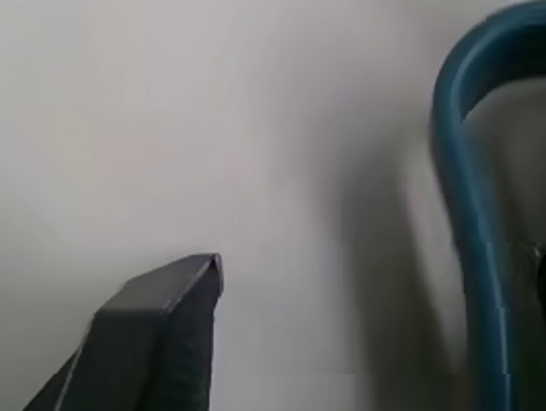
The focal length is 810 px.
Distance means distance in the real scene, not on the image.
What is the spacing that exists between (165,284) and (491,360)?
34 millimetres

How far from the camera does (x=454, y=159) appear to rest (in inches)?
3.27

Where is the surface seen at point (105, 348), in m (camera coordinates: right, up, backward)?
(-0.014, -0.012, -0.072)

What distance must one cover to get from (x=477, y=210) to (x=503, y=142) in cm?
3.2

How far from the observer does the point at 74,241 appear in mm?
114

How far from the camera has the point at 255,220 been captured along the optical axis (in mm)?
118

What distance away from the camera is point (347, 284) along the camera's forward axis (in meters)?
0.115

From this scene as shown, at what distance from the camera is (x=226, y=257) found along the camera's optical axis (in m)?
0.115

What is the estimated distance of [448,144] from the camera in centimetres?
8.4

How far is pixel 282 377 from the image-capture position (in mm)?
110

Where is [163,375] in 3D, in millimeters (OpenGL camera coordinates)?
(-9, -15, -71)

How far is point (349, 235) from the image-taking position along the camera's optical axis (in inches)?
4.64

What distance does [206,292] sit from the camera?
8.9 cm

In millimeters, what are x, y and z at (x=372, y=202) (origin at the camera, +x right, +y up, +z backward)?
(15, 1, -120)
